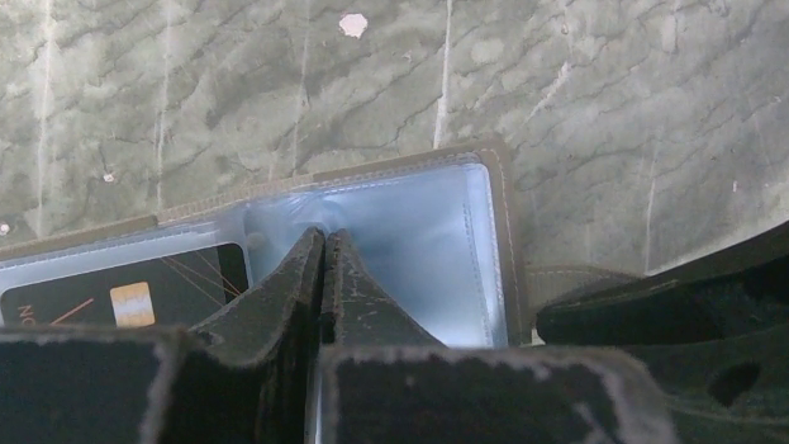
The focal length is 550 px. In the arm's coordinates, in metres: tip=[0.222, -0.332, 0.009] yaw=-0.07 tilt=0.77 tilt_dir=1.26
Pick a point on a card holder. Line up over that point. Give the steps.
Card holder: at (419, 204)
Spot straight below the gripper: (322, 233)
Offset right in the image ≈ 0.028 m
Offset up in the image ≈ 0.008 m
Image right, in the arm's axes = (cos(yaw), sin(yaw)) = (cos(-0.07), sin(-0.07)) = (0.998, -0.070)
Image up, in the arm's axes = (-sin(yaw), cos(yaw)) = (0.070, 0.998)
Move = offset right · image right + offset up · image up = 0.028 · (0.998, -0.070) + 0.008 · (0.070, 0.998) = (0.029, 0.006) m
New position = tip + move = (0.222, -0.332) + (0.029, 0.006) = (0.251, -0.326) m
Distance to move = √(0.029² + 0.006²) = 0.030 m
Lined up already (within 0.02 m)? 0.030 ≥ 0.02, so no
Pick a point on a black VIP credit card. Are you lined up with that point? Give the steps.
Black VIP credit card: at (170, 289)
Spot straight below the gripper: (322, 233)
Offset right in the image ≈ -0.040 m
Offset up in the image ≈ -0.009 m
Image right, in the arm's axes = (cos(yaw), sin(yaw)) = (cos(-0.07), sin(-0.07)) = (0.998, -0.070)
Image up, in the arm's axes = (-sin(yaw), cos(yaw)) = (0.070, 0.998)
Move = offset right · image right + offset up · image up = -0.040 · (0.998, -0.070) + (-0.009) · (0.070, 0.998) = (-0.041, -0.006) m
New position = tip + move = (0.222, -0.332) + (-0.041, -0.006) = (0.181, -0.338) m
Distance to move = √((-0.041)² + (-0.006)²) = 0.041 m
Lined up (within 0.02 m)? 0.041 ≥ 0.02, so no
